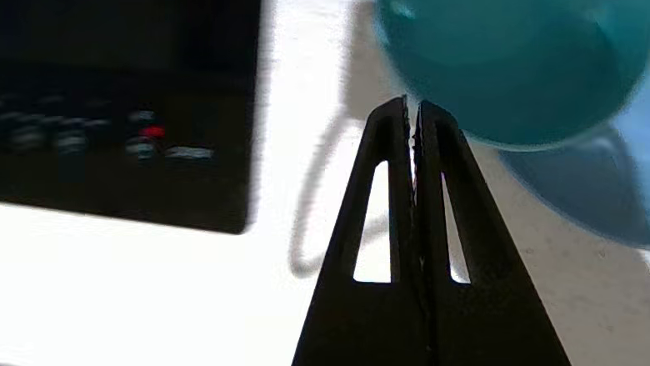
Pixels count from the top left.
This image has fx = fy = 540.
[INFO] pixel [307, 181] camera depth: 30.4 cm
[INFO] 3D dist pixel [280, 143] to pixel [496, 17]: 13.3 cm
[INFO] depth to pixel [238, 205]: 31.2 cm
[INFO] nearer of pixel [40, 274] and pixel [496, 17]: pixel [496, 17]
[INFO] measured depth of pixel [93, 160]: 32.8 cm
